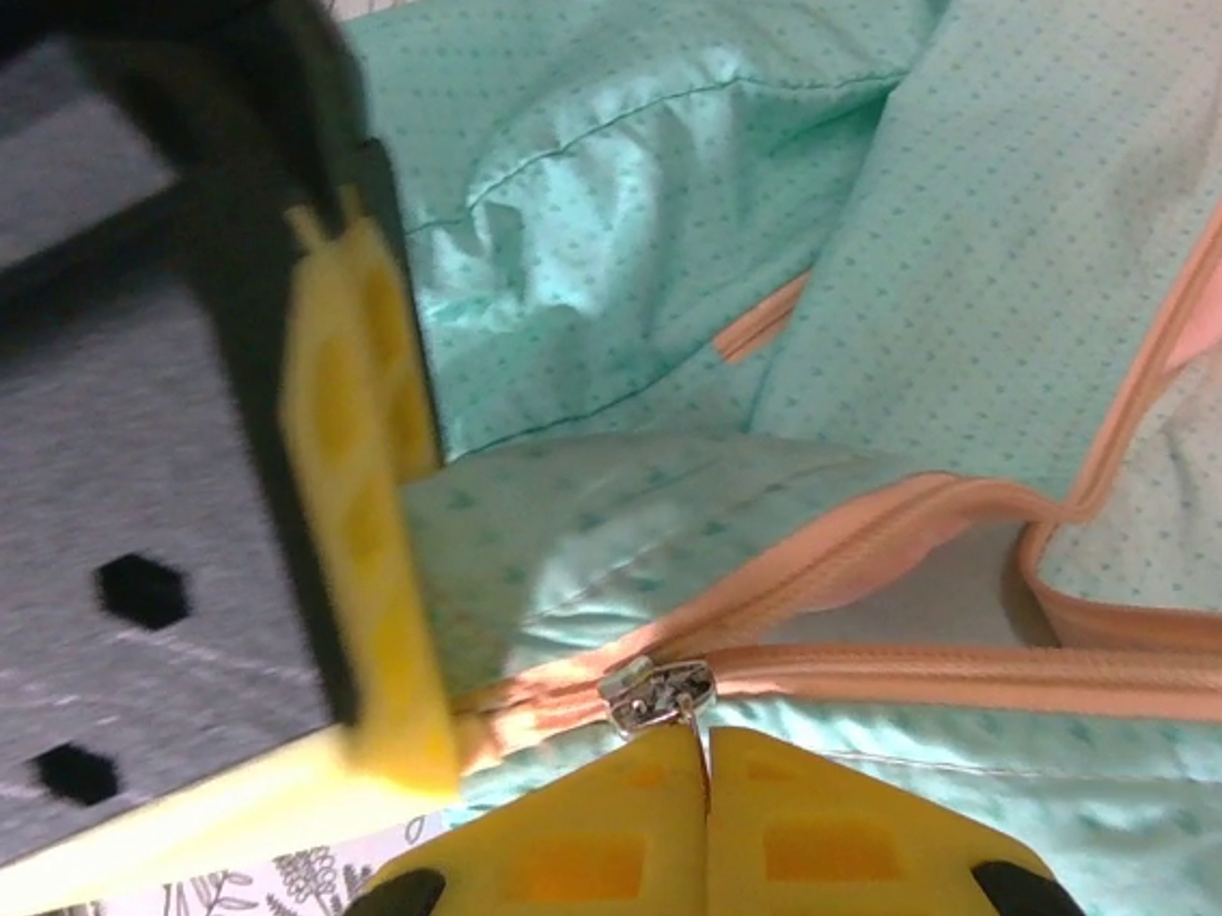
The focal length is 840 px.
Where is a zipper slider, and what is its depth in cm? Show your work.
Position in the image: (649, 695)
Endpoints: (606, 704), (713, 679)
Size in the image = sqrt((713 - 606)**2 + (704 - 679)**2) = 110 px
Physical size ~ 1.2 cm
Depth = focal length * physical size / size in the image = 840 * 1.2 / 110 = 9.2 cm
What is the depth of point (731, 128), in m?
0.223
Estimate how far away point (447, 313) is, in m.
0.199
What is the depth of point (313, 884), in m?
0.167
